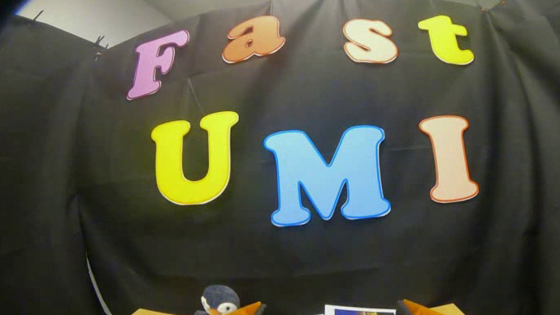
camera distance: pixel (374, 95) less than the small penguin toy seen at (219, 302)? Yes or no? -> No.
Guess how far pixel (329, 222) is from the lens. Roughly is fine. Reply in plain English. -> The depth of pixel (329, 222) is 74 centimetres.
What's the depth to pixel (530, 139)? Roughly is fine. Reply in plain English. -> The distance from the camera to pixel (530, 139) is 58 centimetres.
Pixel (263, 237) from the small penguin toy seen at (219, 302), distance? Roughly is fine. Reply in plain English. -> Straight-line distance, pixel (263, 237) to the small penguin toy seen at (219, 302): 28 centimetres.
